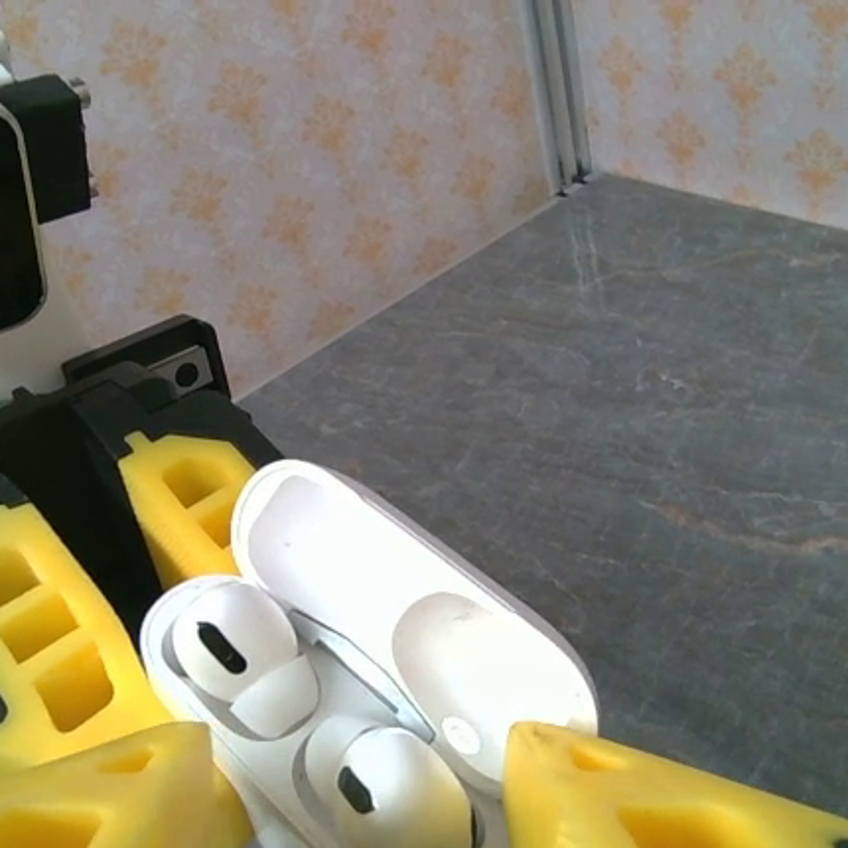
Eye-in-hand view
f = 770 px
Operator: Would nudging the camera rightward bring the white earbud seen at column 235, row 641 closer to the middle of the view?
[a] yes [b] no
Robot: b
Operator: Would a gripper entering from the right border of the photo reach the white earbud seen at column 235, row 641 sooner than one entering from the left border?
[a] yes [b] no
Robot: b
